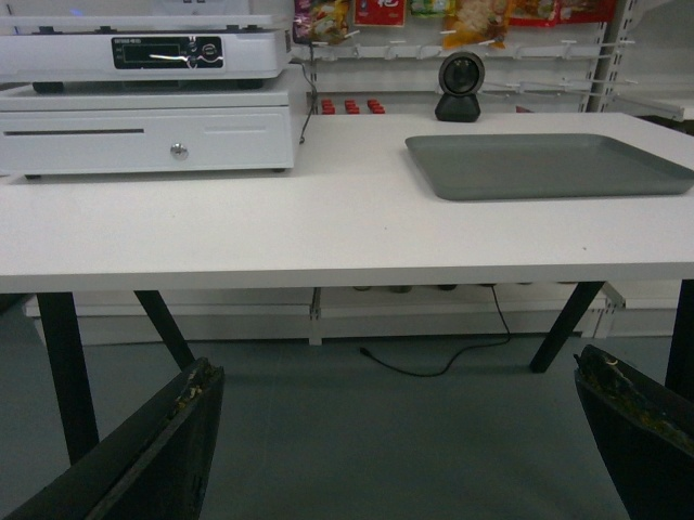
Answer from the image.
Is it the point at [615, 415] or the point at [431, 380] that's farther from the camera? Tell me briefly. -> I'd go with the point at [431, 380].
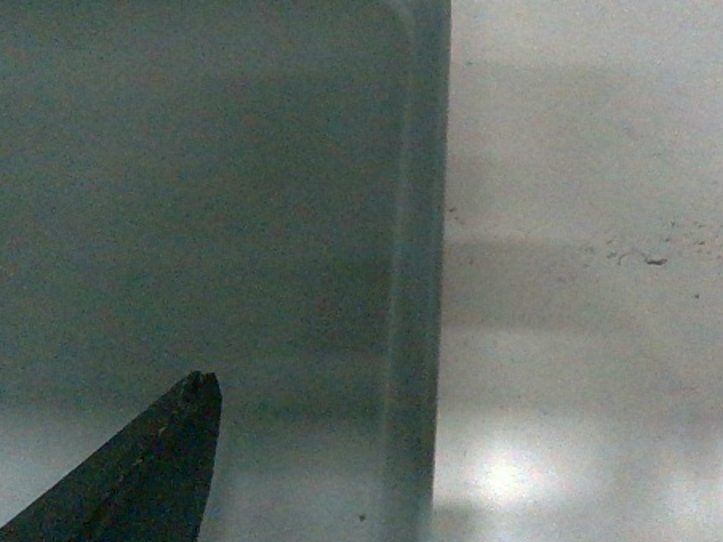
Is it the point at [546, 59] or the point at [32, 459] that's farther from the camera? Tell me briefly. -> I'd go with the point at [546, 59].
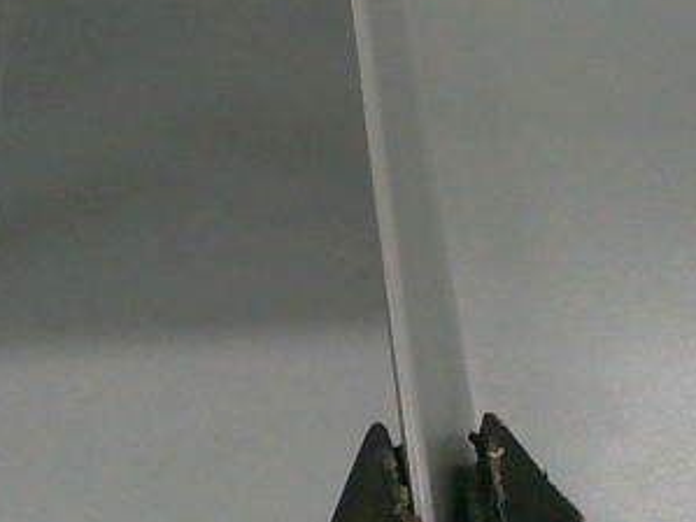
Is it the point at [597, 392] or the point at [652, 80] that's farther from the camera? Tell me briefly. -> I'd go with the point at [652, 80].
